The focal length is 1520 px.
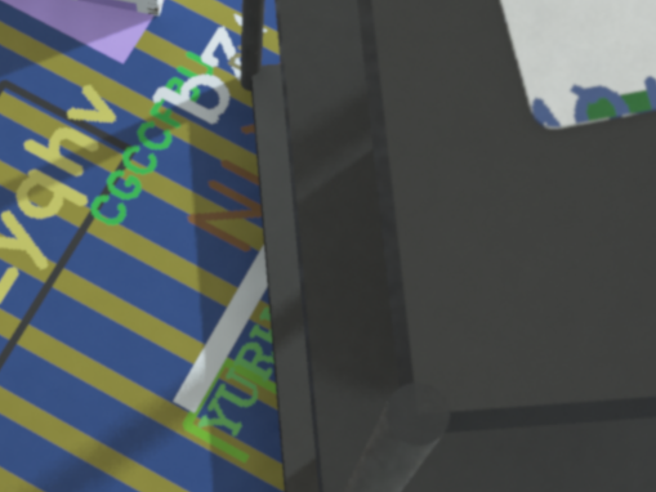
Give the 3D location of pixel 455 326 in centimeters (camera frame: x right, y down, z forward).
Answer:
(1.8, 1.1, 21.4)

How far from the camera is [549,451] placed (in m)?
0.399

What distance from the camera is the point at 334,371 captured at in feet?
1.318

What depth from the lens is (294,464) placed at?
22.88 inches

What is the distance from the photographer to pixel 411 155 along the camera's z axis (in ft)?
0.726

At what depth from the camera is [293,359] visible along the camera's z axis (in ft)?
1.947

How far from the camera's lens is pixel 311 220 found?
0.414 m

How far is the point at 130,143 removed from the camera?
0.634 m

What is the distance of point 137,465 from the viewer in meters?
0.593

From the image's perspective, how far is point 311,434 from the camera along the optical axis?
0.585 metres
